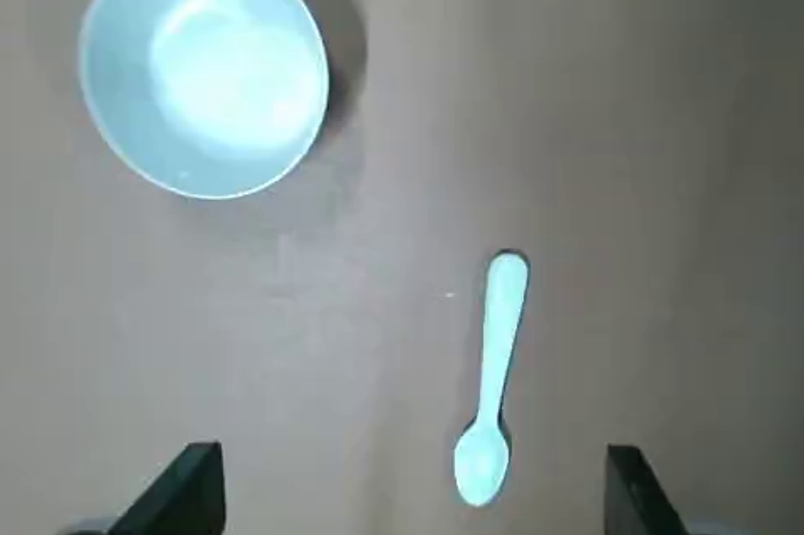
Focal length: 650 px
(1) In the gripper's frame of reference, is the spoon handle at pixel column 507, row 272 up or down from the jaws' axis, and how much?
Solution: 0.3 inches up
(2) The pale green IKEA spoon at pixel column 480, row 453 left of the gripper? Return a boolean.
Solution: false
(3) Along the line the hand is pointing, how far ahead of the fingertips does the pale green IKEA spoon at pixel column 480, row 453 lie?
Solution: 9.1 inches
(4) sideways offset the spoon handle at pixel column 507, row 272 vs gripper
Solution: 1.4 inches to the right
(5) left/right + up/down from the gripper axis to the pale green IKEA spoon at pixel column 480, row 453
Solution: 0.8 inches to the right, then 4.3 inches down
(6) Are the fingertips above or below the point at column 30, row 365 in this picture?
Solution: below
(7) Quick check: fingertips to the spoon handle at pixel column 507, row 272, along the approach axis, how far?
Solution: 8.7 inches
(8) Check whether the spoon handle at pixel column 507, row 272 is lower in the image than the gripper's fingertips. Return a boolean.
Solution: false
